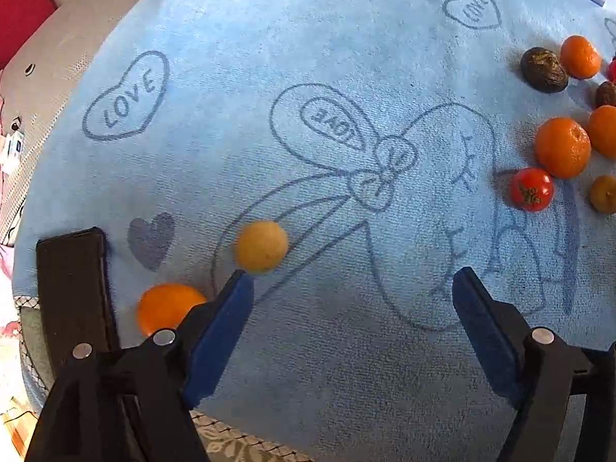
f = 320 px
Give me the width of the pale yellow fruit, please.
=> A gripper closing on the pale yellow fruit needs an opening of about 2.9 cm.
Roughly how far is the small orange at (165, 308) from the pale yellow fruit at (261, 246) in the actual scene?
=> Measured in 3D, the distance from the small orange to the pale yellow fruit is 6.0 cm.
